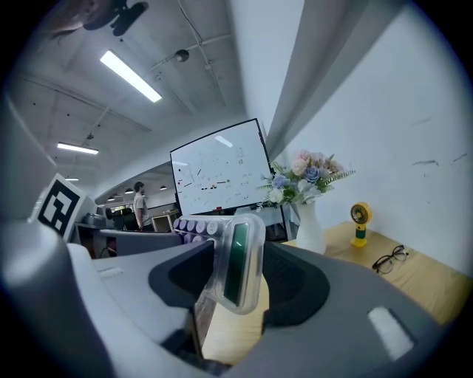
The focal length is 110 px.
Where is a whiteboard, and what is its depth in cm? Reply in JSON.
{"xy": [219, 170], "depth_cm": 117.0}
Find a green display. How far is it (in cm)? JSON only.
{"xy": [235, 271], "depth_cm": 8.1}
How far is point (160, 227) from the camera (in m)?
2.957
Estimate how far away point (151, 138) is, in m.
2.651
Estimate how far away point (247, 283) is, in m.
0.074
